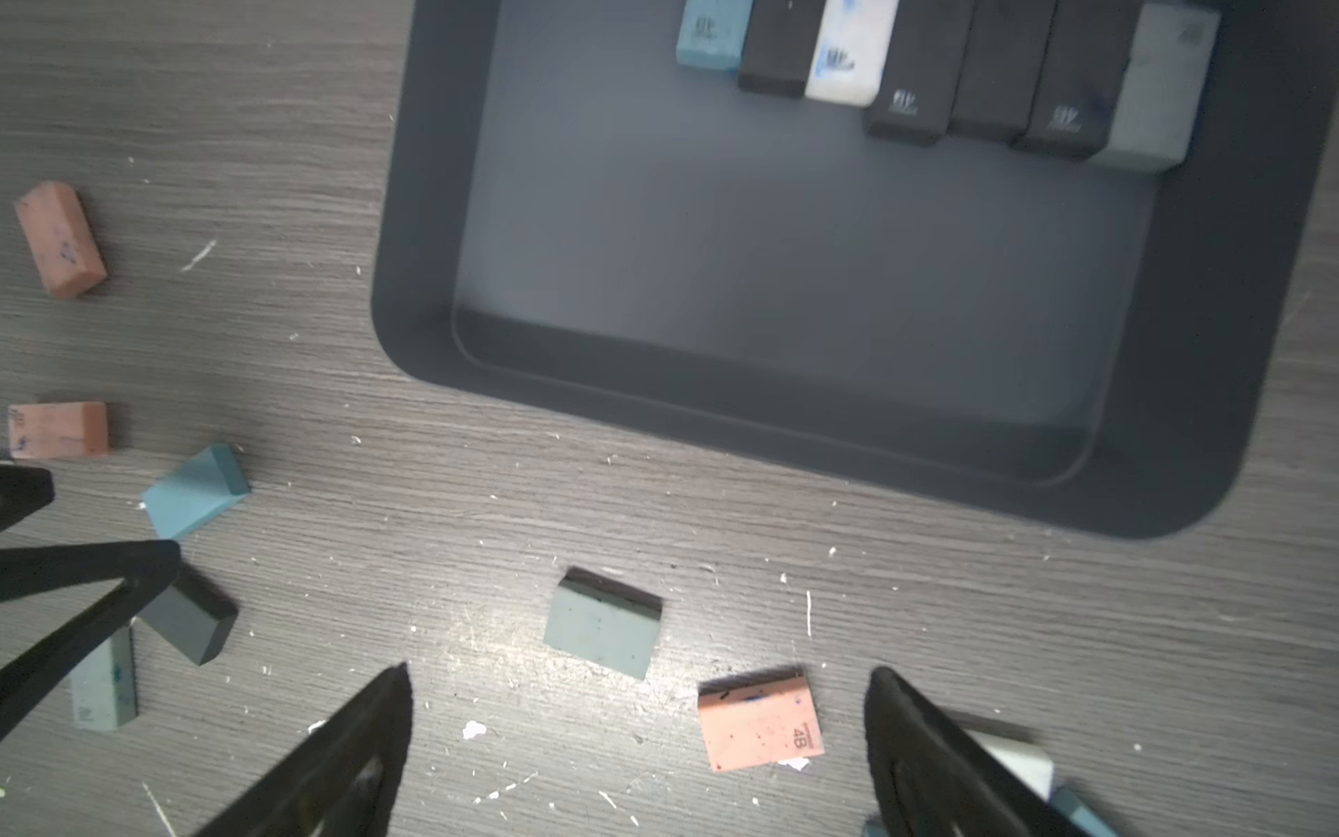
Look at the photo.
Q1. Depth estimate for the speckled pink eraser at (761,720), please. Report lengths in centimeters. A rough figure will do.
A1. 18 centimeters

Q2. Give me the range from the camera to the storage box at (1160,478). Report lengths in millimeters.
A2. 146 millimeters

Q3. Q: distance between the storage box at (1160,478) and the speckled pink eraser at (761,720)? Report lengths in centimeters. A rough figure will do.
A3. 15 centimeters

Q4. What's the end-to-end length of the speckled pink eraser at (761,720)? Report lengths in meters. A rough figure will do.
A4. 0.04 meters

